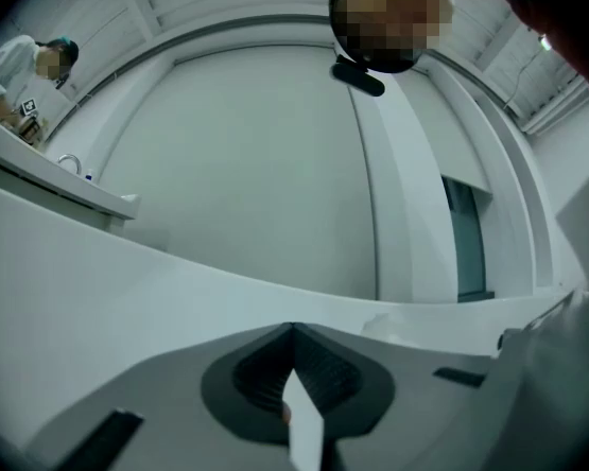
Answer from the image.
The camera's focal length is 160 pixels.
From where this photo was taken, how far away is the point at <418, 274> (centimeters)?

Depth: 40.6 centimeters.

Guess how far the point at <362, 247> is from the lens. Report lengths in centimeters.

59.8 centimeters, roughly.

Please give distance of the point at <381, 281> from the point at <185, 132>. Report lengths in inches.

48.8 inches

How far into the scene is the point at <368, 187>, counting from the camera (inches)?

About 26.4 inches.

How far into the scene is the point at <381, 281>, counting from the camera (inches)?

Depth: 21.9 inches.

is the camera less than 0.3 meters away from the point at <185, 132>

No

